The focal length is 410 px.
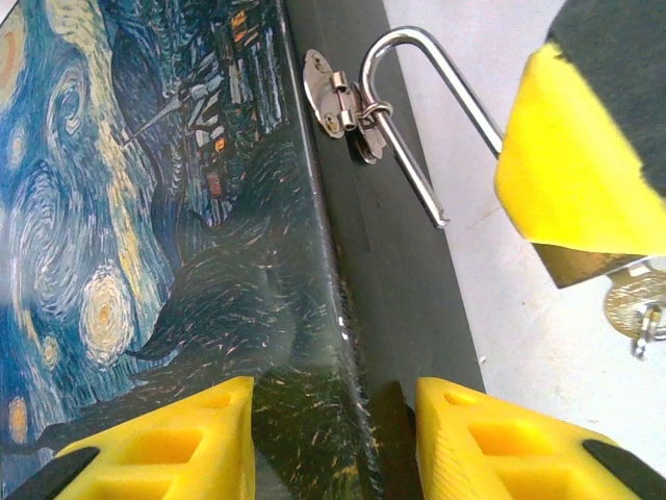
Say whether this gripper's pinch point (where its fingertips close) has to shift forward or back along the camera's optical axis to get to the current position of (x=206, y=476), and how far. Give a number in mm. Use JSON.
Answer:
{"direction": "back", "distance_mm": 37}

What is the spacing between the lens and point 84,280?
0.140 m

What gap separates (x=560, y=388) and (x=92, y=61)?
0.641 feet

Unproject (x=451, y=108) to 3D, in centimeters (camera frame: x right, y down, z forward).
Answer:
(4.5, -5.4, 15.8)

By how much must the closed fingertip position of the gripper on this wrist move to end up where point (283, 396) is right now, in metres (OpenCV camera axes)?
(-0.012, -0.003, -0.006)

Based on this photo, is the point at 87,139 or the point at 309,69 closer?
the point at 309,69

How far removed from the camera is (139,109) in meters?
0.126

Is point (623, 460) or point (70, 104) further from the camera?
point (70, 104)

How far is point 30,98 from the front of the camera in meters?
0.171

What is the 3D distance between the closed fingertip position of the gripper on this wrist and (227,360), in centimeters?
2.9

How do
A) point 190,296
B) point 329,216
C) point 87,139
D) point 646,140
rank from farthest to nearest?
point 87,139 → point 190,296 → point 329,216 → point 646,140

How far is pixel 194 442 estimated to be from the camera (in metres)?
0.071

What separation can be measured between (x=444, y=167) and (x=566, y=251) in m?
0.096

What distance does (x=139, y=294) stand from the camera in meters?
0.120

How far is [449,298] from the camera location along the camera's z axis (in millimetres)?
140

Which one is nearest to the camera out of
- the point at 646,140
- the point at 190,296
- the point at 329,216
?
the point at 646,140

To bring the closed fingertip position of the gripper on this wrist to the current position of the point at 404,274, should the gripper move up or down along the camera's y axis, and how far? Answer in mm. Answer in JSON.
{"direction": "up", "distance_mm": 28}

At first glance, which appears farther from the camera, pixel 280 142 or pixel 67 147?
pixel 67 147

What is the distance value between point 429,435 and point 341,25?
10.8 cm

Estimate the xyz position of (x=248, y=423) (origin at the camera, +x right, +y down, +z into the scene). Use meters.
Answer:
(-0.016, 0.033, 0.078)

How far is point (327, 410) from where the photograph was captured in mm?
82

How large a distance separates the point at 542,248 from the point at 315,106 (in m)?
0.056

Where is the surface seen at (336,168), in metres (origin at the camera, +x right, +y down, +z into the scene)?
(0.001, -0.019, 0.094)

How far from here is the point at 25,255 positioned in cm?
16.8

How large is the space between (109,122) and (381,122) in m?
0.093

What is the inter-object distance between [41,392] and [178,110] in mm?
121

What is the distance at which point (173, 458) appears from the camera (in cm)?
7.2
